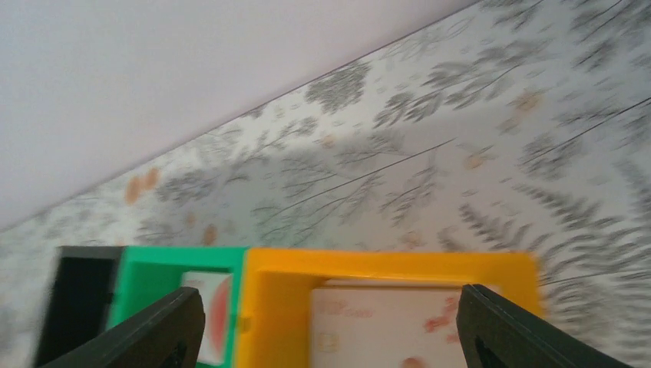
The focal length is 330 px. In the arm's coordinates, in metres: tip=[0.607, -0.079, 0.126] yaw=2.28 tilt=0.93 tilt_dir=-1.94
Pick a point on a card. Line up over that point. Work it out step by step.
Card: pixel (213, 284)
Where the gripper would land: (419, 303)
Gap right in the image ≈ -0.139 m
Gap up in the image ≈ 0.014 m
Image right, in the arm's axes = (cos(yaw), sin(yaw)) = (cos(2.28), sin(2.28)) = (-0.651, 0.759)
Image up, in the arm's axes = (-sin(yaw), cos(yaw)) = (-0.759, -0.651)
Move = gap right × image right + gap up × image up = -0.139 × (-0.651, 0.759) + 0.014 × (-0.759, -0.651) = (0.080, -0.115) m
Goal = tip + move = (0.607, -0.079) + (0.080, -0.115) = (0.687, -0.194) m
Length of the move = √(0.080² + (-0.115)²) = 0.140 m
Lined up already (within 0.02 m)? 0.140 ≥ 0.02, so no
